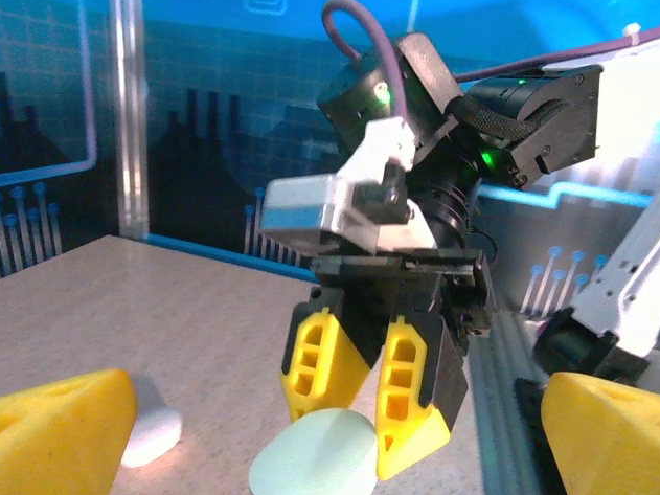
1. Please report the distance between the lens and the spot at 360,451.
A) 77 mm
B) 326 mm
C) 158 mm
C)
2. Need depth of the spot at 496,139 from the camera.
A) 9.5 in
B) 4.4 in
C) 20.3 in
A)
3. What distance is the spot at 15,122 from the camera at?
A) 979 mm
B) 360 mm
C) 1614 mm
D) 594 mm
D)
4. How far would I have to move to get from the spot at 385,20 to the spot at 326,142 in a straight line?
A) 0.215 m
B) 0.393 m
A)
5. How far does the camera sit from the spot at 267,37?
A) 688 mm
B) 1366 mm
A)
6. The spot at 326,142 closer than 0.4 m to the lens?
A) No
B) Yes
A)
